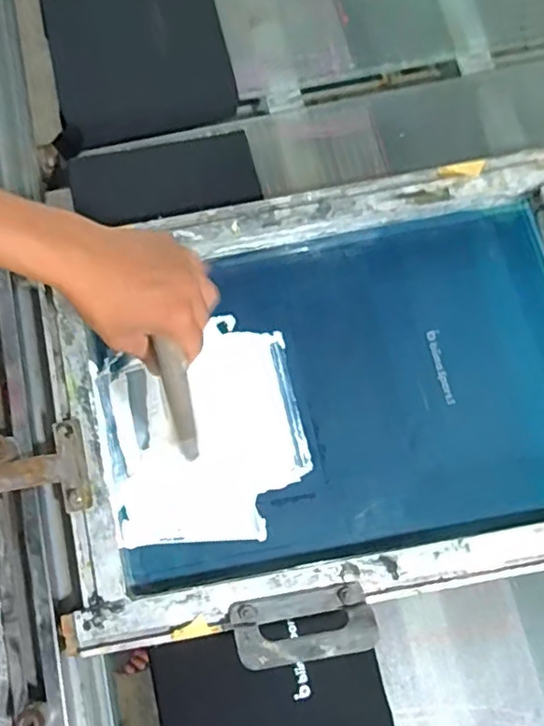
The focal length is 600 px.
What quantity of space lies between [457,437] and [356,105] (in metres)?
0.383

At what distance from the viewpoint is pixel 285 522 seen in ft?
1.843

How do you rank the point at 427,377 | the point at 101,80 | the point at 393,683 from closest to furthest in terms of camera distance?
the point at 393,683, the point at 427,377, the point at 101,80

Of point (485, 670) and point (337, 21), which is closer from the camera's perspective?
point (485, 670)

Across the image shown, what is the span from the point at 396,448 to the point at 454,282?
7.34 inches

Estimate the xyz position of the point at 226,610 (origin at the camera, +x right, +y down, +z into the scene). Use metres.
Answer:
(-0.041, 0.217, 0.507)

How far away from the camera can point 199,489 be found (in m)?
0.569

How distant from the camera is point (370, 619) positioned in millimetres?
503

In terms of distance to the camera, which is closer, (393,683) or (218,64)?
(393,683)

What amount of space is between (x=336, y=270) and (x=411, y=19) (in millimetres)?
331

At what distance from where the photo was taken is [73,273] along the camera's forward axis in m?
0.397

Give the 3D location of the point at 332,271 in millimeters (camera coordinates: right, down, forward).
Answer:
(57, -89, 652)

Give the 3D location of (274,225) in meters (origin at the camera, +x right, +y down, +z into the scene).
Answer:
(-0.003, -0.135, 0.633)

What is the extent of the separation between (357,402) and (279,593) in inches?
7.83

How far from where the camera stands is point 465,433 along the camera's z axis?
23.84 inches

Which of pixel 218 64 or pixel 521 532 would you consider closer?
pixel 521 532

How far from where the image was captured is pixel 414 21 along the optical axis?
2.513 feet

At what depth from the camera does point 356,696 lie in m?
0.517

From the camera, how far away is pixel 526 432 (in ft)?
1.999

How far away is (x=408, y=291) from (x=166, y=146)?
1.015 ft

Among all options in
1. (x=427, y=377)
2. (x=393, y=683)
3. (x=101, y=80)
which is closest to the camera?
(x=393, y=683)

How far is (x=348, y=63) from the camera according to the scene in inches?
29.55

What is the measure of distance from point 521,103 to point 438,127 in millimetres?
101
